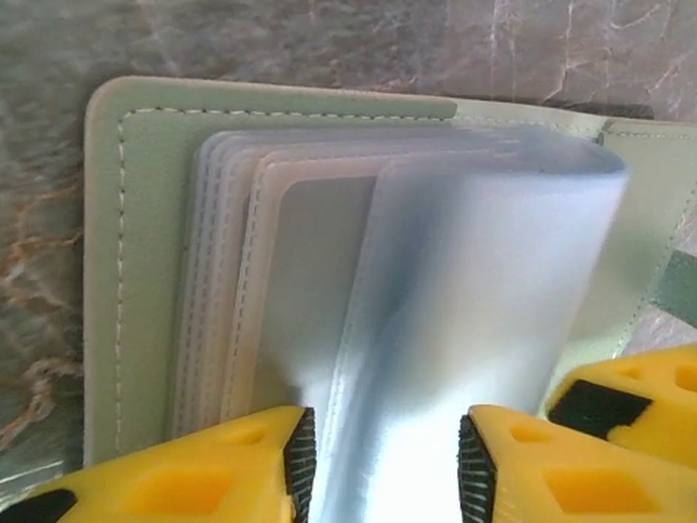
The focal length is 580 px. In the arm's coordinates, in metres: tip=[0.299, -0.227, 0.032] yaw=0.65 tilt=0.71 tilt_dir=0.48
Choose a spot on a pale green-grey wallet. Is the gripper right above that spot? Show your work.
Pale green-grey wallet: at (145, 123)
Where the gripper would land: (369, 415)
Offset right in the image ≈ -0.018 m
Offset up in the image ≈ 0.052 m
Image right, in the arm's axes = (cos(yaw), sin(yaw)) = (cos(0.65), sin(0.65)) = (0.796, 0.605)
Image up, in the arm's axes = (-sin(yaw), cos(yaw)) = (-0.605, 0.796)
Move = offset right · image right + offset up · image up = -0.018 · (0.796, 0.605) + 0.052 · (-0.605, 0.796) = (-0.046, 0.031) m
New position = tip + move = (0.299, -0.227) + (-0.046, 0.031) = (0.253, -0.196) m
Length of the move = √((-0.046)² + 0.031²) = 0.055 m
Lined up (within 0.02 m)? 0.055 ≥ 0.02, so no
